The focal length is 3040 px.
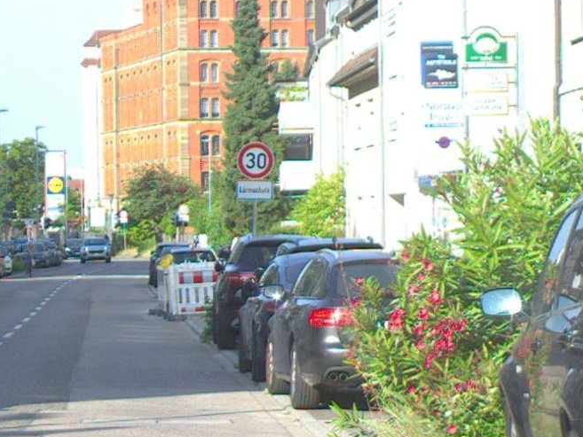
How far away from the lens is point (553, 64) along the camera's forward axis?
61.4 metres

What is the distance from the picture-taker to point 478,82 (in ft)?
202

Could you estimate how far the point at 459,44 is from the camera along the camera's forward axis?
61.6 metres

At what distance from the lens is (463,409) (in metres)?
17.7

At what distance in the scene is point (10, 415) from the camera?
85.7 ft

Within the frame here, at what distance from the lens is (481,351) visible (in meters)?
18.0

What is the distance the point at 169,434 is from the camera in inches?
924

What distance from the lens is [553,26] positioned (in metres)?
61.4
